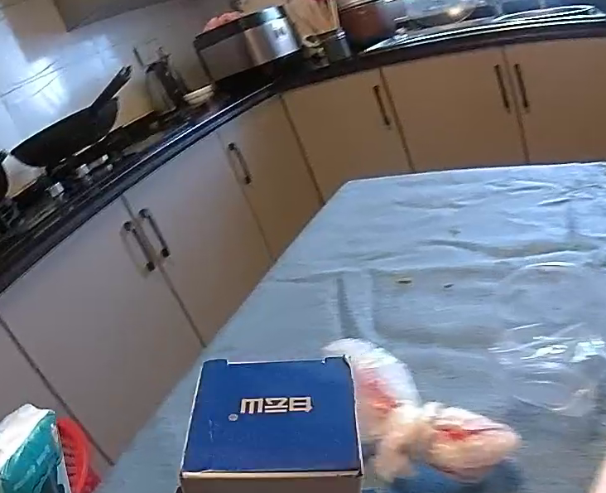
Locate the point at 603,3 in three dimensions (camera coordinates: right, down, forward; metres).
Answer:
(1.022, -0.910, 1.396)

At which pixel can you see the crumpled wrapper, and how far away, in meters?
(413, 428), 0.219 meters

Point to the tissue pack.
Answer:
(21, 468)

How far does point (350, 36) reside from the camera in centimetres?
161.4

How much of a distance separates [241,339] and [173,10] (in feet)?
6.668

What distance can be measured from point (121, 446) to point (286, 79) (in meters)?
1.201

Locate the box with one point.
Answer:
(273, 485)

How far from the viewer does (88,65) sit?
1.641 metres

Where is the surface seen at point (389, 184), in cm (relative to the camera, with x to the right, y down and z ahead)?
(10.4, -7.8, 61.0)

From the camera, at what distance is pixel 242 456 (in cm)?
8.7

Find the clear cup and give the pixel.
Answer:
(555, 361)

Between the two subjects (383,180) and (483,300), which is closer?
(483,300)

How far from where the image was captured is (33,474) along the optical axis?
0.480ft

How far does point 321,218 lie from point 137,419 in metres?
0.722

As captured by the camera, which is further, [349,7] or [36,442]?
[349,7]

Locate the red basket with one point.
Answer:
[69, 452]

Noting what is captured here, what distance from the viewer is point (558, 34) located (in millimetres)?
1173

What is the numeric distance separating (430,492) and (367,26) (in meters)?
1.713

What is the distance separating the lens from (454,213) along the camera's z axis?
49.0 centimetres

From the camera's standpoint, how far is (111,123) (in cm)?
128.2

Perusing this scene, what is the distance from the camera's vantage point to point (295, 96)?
5.317ft
